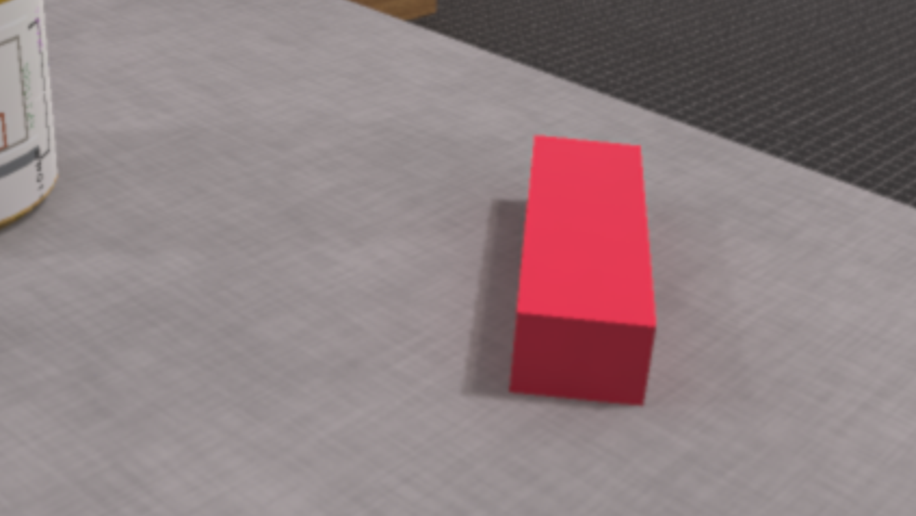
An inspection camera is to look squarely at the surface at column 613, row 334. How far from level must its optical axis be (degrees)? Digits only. 1
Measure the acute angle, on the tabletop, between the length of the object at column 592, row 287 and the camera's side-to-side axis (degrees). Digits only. 85
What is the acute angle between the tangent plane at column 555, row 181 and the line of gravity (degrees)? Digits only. 90
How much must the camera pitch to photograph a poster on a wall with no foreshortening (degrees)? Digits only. 28
